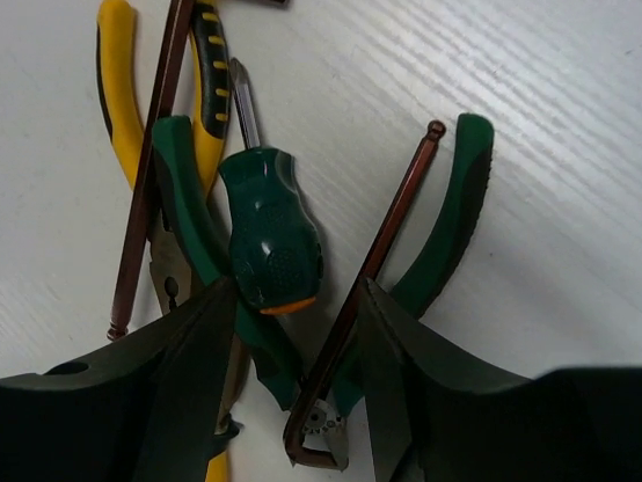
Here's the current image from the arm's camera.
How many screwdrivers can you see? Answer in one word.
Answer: One.
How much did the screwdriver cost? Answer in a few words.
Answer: Can't tell from the photo.
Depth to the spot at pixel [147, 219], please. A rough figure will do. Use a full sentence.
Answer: As far as I can tell, the spot at pixel [147, 219] is 19 cm from the camera.
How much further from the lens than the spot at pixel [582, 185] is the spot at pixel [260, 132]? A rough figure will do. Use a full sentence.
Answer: Compared with the spot at pixel [582, 185], the spot at pixel [260, 132] is farther from the lens by 3 cm.
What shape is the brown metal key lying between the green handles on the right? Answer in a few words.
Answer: L-shaped, with a rounded tip.
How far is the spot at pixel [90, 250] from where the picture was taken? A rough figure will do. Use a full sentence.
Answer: The spot at pixel [90, 250] appears at a camera distance of 22 cm.
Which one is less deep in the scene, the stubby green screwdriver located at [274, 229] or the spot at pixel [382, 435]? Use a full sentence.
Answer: For the stubby green screwdriver located at [274, 229] versus the spot at pixel [382, 435], closer to the camera is the spot at pixel [382, 435].
